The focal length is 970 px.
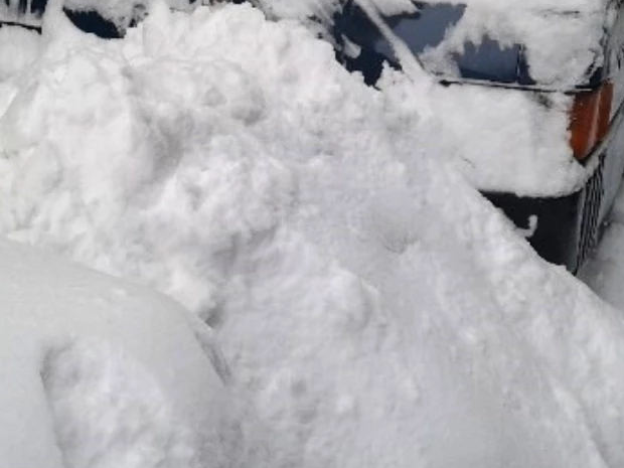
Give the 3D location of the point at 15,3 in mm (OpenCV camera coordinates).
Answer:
(-897, -697, 2871)

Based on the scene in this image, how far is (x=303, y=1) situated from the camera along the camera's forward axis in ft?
8.43

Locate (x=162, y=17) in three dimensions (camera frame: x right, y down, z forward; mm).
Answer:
(-409, -591, 2603)

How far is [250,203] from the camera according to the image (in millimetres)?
2014

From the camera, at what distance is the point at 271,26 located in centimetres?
249

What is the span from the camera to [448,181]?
98.2 inches

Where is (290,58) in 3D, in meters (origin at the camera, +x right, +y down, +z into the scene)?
(-0.06, -0.45, 2.47)

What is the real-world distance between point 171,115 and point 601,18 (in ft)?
3.72

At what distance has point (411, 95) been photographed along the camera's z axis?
252 centimetres

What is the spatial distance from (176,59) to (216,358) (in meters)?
0.92

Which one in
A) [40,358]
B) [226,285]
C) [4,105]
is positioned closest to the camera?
[40,358]

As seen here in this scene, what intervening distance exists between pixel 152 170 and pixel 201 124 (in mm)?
200

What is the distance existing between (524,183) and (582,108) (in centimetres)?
24

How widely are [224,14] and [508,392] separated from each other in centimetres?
120

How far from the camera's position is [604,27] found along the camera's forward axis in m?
2.44

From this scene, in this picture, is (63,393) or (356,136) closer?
(63,393)

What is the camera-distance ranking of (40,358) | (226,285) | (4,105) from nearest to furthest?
1. (40,358)
2. (226,285)
3. (4,105)

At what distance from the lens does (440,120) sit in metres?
2.51

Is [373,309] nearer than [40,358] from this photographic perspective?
No

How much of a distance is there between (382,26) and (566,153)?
575 mm

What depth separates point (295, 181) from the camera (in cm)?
217

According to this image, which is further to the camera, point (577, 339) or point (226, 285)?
point (577, 339)

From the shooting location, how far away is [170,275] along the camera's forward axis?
184 cm
